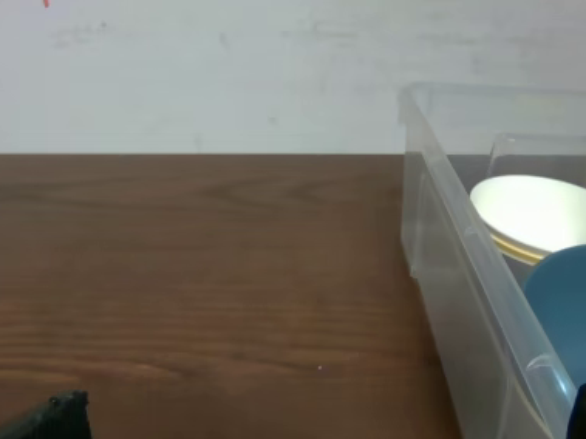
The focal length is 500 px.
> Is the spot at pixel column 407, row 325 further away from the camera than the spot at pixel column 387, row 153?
no
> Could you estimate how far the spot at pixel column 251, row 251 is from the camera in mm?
Along the camera's viewing axis, the spot at pixel column 251, row 251 is 442 mm out.
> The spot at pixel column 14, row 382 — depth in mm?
The depth of the spot at pixel column 14, row 382 is 314 mm.
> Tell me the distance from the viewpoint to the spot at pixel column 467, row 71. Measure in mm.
The spot at pixel column 467, row 71 is at a depth of 567 mm.
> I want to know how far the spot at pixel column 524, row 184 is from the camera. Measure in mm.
The spot at pixel column 524, row 184 has a depth from the camera of 399 mm.
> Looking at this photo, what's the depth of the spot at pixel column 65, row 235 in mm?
The z-distance from the camera to the spot at pixel column 65, row 235 is 458 mm.
